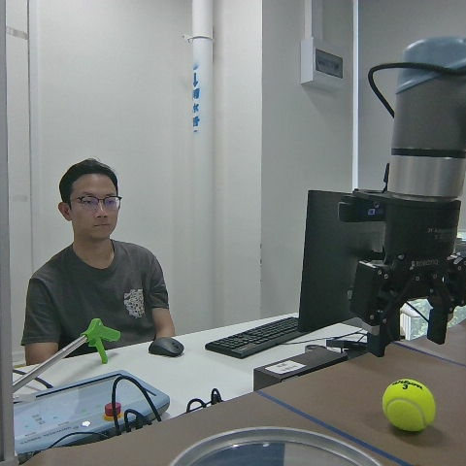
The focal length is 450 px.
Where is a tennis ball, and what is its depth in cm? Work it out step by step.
Position in the image: (408, 403)
Edge pixels: (382, 405), (435, 405)
Span in the image = 435 - 382 = 53 px
Actual span ≈ 6.8 cm
Distance = focal length · actual span / span in the image = 450 · 6.8 / 53 = 57.7 cm
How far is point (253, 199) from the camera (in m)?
2.415
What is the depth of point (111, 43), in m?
2.482
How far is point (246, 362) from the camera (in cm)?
118.4
